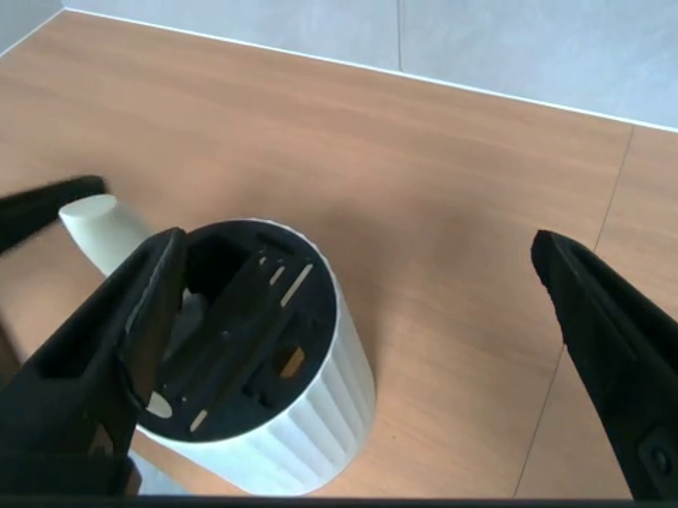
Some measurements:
Question: What is the distance between the camera and pixel column 133, row 380?
Answer: Maybe 8.5 centimeters.

Question: Pixel column 352, row 182 closer than pixel column 81, row 153? (Y/N)
Answer: Y.

Question: From where the camera sits, does pixel column 288, row 270 lie nearer than pixel column 424, row 38? (Y/N)
Answer: Y.

Question: What distance separates pixel column 187, row 212 from the camera?
Answer: Depth: 63.4 centimeters.

Question: How far is pixel column 205, row 31 from where the picture was taken?
Answer: The depth is 83.7 centimeters.

